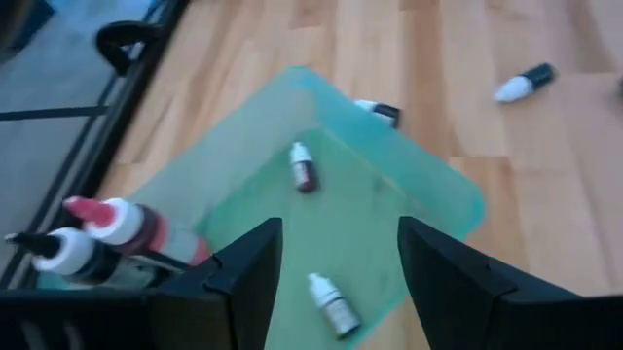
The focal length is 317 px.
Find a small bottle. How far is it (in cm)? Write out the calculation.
Location: (332, 301)
Edges: (321, 311), (343, 296)
Span in the image = sqrt((343 - 321)^2 + (311 - 296)^2) = 27 px
True span: about 1.9 cm
Depth = focal length * true span / span in the image = 317 * 1.9 / 27 = 22.3 cm
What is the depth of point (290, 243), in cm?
26.1
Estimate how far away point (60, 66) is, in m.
2.118
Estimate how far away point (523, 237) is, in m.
0.219
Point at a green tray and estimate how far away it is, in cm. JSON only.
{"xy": [443, 184], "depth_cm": 19.8}
